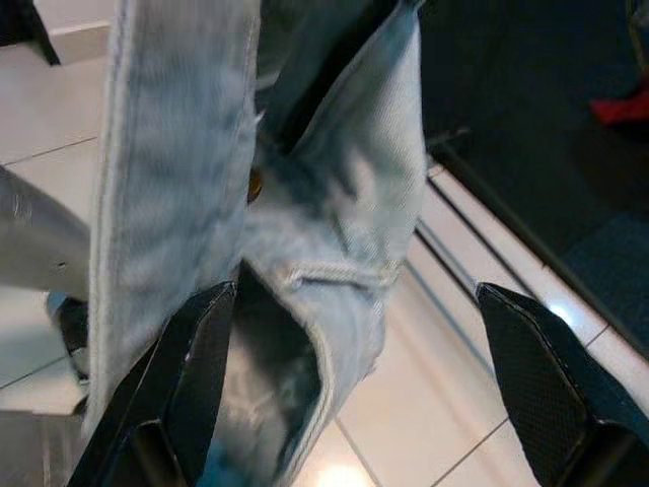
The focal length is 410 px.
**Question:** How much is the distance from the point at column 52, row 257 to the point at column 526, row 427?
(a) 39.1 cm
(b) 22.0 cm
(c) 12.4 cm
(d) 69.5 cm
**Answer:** (a) 39.1 cm

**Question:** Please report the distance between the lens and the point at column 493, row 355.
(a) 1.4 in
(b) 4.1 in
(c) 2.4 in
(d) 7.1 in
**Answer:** (b) 4.1 in

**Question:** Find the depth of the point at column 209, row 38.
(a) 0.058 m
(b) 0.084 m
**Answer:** (b) 0.084 m

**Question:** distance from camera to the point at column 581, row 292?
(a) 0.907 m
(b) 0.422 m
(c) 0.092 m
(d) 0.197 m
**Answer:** (a) 0.907 m

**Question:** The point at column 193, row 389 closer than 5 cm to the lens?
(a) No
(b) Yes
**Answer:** (a) No

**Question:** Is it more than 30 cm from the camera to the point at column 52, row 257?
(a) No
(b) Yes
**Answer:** (b) Yes

